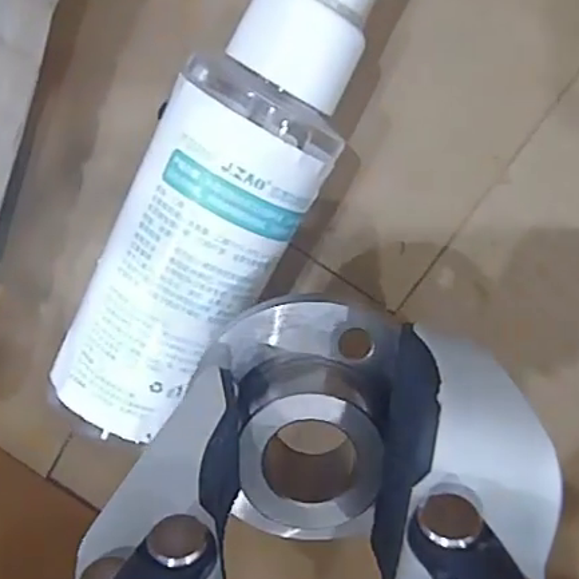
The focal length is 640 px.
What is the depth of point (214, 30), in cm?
14.7
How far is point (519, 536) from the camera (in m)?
0.092
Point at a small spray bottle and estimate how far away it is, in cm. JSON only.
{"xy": [245, 149], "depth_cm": 12.8}
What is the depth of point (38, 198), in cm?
17.1
